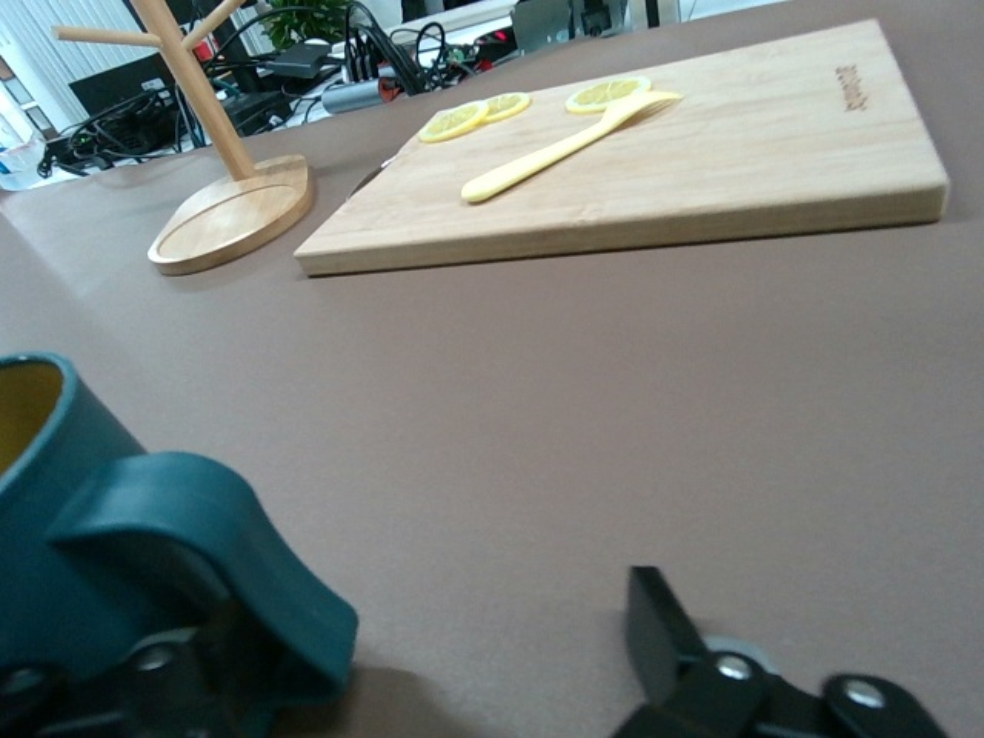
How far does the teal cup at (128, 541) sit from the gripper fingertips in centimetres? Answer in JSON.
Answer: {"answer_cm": 8.8}
